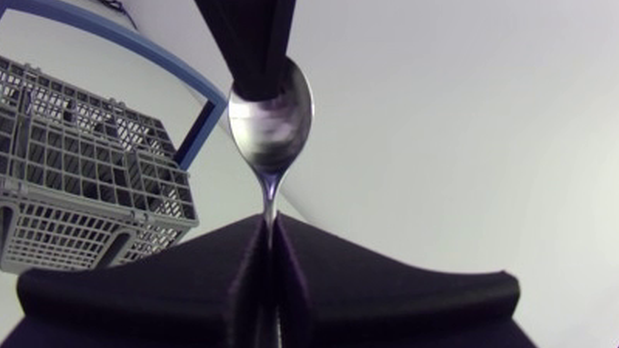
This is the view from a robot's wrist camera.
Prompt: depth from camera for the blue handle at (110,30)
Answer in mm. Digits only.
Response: 192

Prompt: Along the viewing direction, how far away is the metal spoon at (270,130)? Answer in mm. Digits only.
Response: 108

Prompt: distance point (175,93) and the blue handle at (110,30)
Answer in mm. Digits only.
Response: 587

